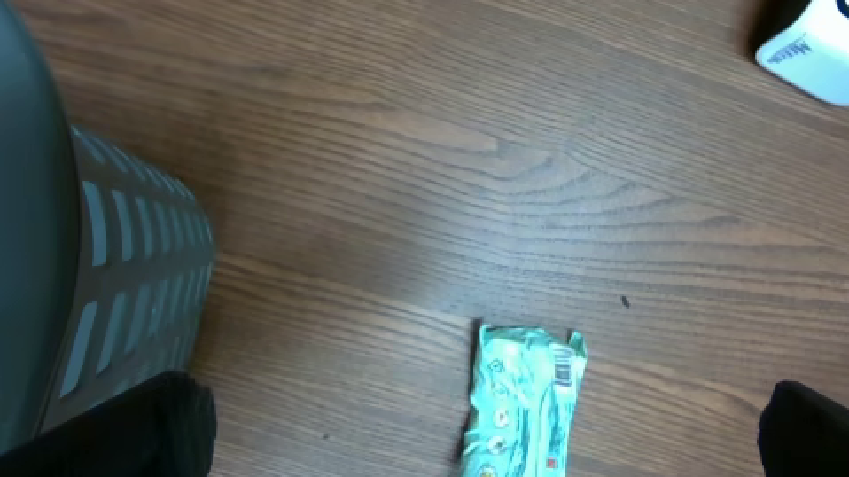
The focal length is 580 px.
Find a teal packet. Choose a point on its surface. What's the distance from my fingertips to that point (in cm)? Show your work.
Where the fingertips would meet: at (475, 407), depth ≈ 9.5 cm
Teal packet: at (527, 364), depth ≈ 37.1 cm
Ahead = object depth - fingertip depth = 37.1 - 9.5 = 27.6 cm
Right of the fingertips ≈ 3.0 cm
Down from the fingertips ≈ 7.0 cm
Total distance = sqrt(ahead^2 + right^2 + down^2) = sqrt(27.6^2 + 3.0^2 + 7.0^2) = 28.6 cm
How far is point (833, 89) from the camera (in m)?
0.409
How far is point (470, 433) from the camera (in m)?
0.374
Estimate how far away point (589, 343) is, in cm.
40.2
